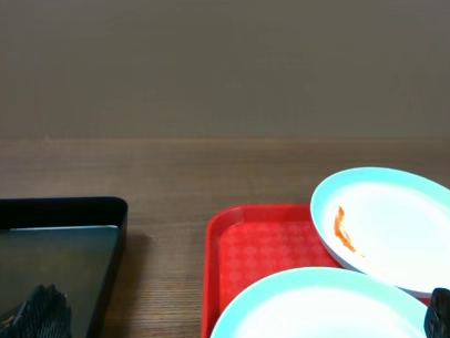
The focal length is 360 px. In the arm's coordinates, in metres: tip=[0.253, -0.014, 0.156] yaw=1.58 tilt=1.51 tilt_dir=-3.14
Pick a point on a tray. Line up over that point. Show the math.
Tray: at (263, 242)
Spot straight below the gripper: below the image
Offset right in the image ≈ 0.023 m
Offset up in the image ≈ 0.231 m
Image right, in the arm's axes = (cos(yaw), sin(yaw)) = (cos(1.58), sin(1.58)) = (-0.009, 1.000)
Image up, in the arm's axes = (-sin(yaw), cos(yaw)) = (-1.000, -0.009)
Move = offset right × image right + offset up × image up = 0.023 × (-0.009, 1.000) + 0.231 × (-1.000, -0.009) = (-0.231, 0.021) m
New position = tip + move = (0.253, -0.014) + (-0.231, 0.021) = (0.022, 0.007) m
Distance to move = √((-0.231)² + 0.021²) = 0.232 m
Lined up before moving (within 0.02 m)? 0.232 ≥ 0.02, so no
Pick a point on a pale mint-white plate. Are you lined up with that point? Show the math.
Pale mint-white plate: at (426, 245)
Spot straight below the gripper: below the image
Offset right in the image ≈ 0.193 m
Offset up in the image ≈ 0.226 m
Image right, in the arm's axes = (cos(yaw), sin(yaw)) = (cos(1.58), sin(1.58)) = (-0.009, 1.000)
Image up, in the arm's axes = (-sin(yaw), cos(yaw)) = (-1.000, -0.009)
Move = offset right × image right + offset up × image up = 0.193 × (-0.009, 1.000) + 0.226 × (-1.000, -0.009) = (-0.228, 0.191) m
New position = tip + move = (0.253, -0.014) + (-0.228, 0.191) = (0.025, 0.177) m
Distance to move = √((-0.228)² + 0.191²) = 0.297 m
Lined up (within 0.02 m)? 0.297 ≥ 0.02, so no
